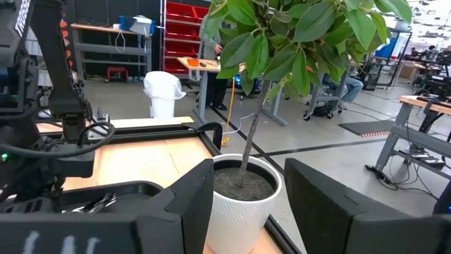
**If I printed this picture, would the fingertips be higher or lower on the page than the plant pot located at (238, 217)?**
higher

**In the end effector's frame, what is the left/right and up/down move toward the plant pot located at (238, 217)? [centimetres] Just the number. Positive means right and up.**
0.6, -17.4

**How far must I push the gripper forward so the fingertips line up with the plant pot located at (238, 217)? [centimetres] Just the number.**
16.0

